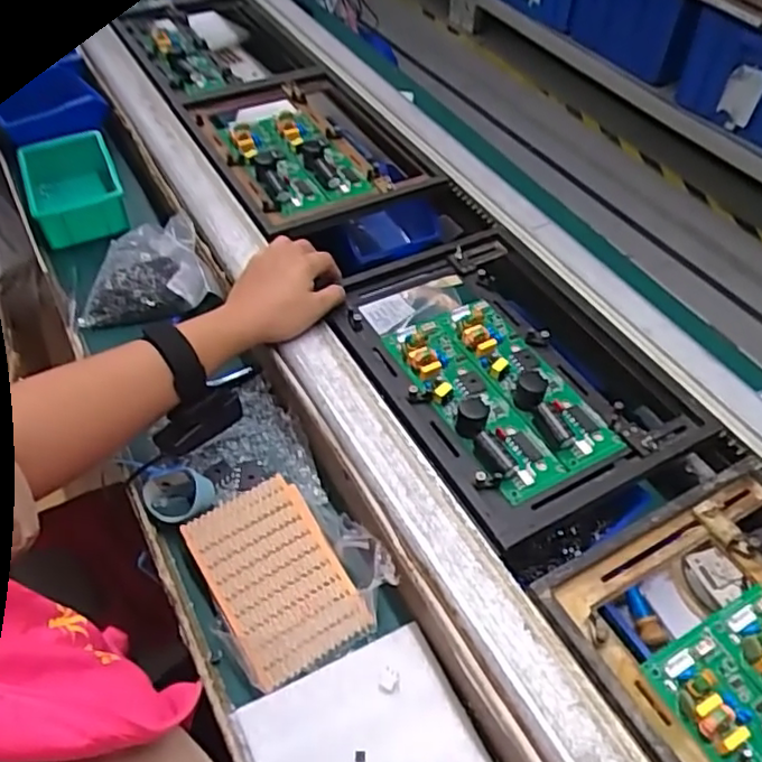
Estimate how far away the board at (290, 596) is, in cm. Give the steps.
Edges: (231, 499), (320, 661)
True span ~ 13.5 cm
Apparent span = sqrt((320 - 231)**2 + (661 - 499)**2) = 185 px
Focal length ~ 690 px
Distance from the camera = focal length * true span / apparent span = 690 * 13.5 / 185 = 50.4 cm
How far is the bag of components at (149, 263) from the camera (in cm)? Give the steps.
Edges: (78, 324), (210, 272)
True span ~ 14.2 cm
Apparent span = sqrt((210 - 78)**2 + (324 - 272)**2) = 142 px
Distance from the camera = focal length * true span / apparent span = 690 * 14.2 / 142 = 69.0 cm
